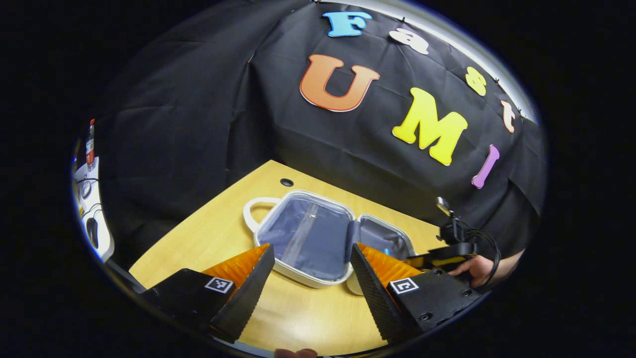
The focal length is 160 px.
From this vantage point, how far off is pixel (379, 246)? I need it in mm. A rough figure will do. Just the number.
423

Pixel (284, 202) and pixel (288, 155): which of them is farther from the lens?
pixel (288, 155)

Give the depth of pixel (252, 240) relative to the camera. I need it in mm. A rough figure will do. Just the number.
300

How far from the camera would you say pixel (213, 233) is? I need it in mm. A rough figure will do. Just the number.
263

Can you tell if pixel (313, 128) is more than 330 mm away from the camera?
Yes

From where this photo was taken, how far away is pixel (370, 265)? I need it in mm. A rough figure will do. Just the number.
98

